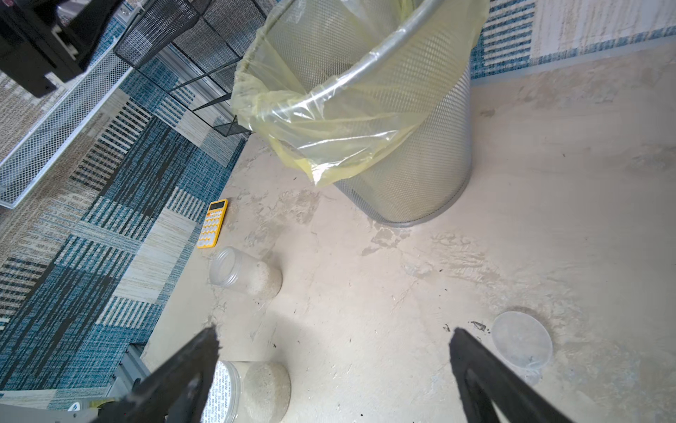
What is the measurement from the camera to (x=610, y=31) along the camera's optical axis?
0.359 metres

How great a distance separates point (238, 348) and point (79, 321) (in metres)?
0.471

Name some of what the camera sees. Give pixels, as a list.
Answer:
- loose clear lid (521, 342)

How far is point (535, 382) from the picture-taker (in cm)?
25.2

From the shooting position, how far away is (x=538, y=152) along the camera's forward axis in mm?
346

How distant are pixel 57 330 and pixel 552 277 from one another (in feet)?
3.246

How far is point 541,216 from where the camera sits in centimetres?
31.2

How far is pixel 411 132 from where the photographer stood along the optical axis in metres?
0.227

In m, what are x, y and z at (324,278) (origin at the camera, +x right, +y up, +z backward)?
(-0.018, -0.120, -0.442)

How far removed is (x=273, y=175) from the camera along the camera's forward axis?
2.214 ft

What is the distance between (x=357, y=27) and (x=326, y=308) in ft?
1.376

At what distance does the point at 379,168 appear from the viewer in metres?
0.268

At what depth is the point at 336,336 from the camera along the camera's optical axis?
383mm

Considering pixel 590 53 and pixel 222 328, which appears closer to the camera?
pixel 590 53

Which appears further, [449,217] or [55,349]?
[55,349]

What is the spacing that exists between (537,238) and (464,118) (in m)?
0.173

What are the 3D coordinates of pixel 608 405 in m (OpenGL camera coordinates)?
(0.258, -0.171, -0.223)

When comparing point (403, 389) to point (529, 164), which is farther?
point (529, 164)
